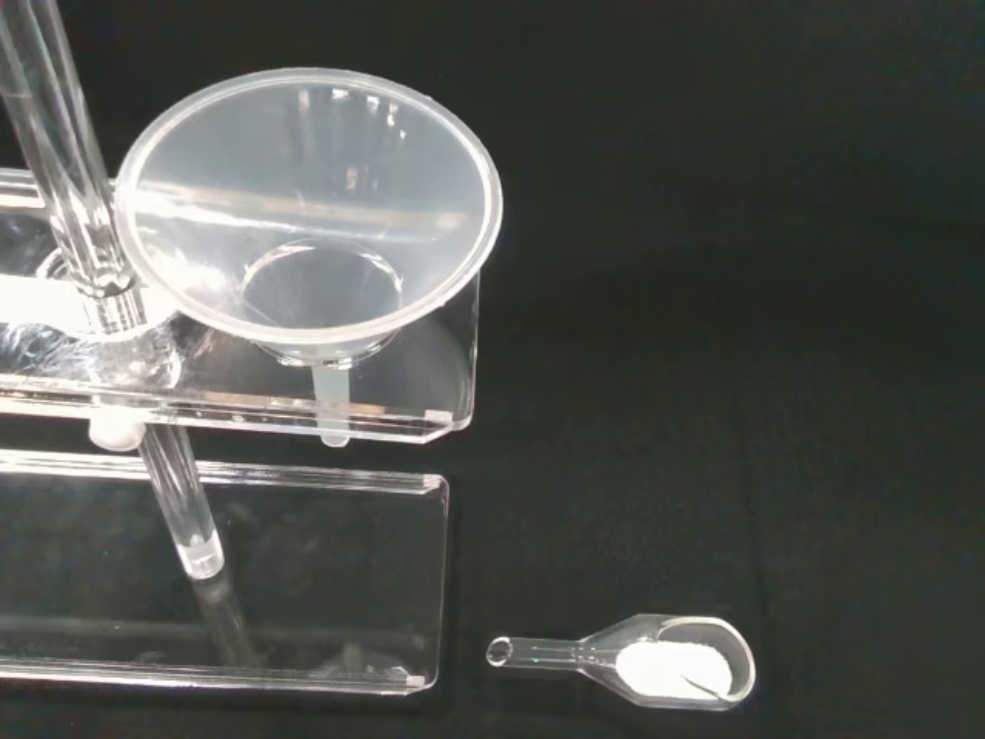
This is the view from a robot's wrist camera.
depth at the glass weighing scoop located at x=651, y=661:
38.0 cm.
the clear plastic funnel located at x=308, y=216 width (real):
8.7 cm.
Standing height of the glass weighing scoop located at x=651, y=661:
1.8 cm.
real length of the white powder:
4.6 cm.
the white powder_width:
2.1 cm.
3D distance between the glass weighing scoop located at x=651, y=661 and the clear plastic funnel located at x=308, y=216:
23.2 cm.
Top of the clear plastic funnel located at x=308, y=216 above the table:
21.7 cm.
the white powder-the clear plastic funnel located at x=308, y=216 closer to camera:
The clear plastic funnel.
